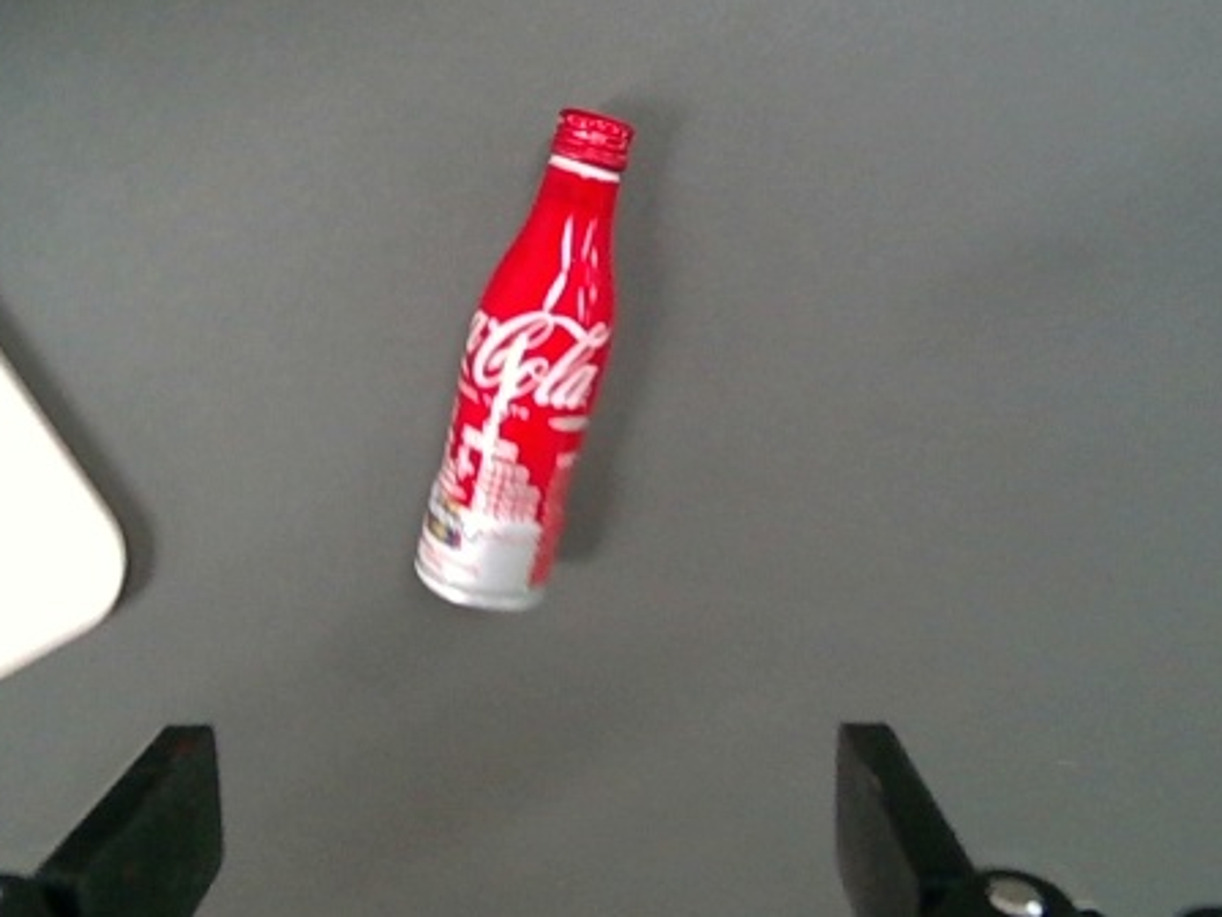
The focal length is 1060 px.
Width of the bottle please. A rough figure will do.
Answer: 2 inches
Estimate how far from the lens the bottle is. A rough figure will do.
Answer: 14 inches
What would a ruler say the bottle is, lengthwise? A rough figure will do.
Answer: 7 inches
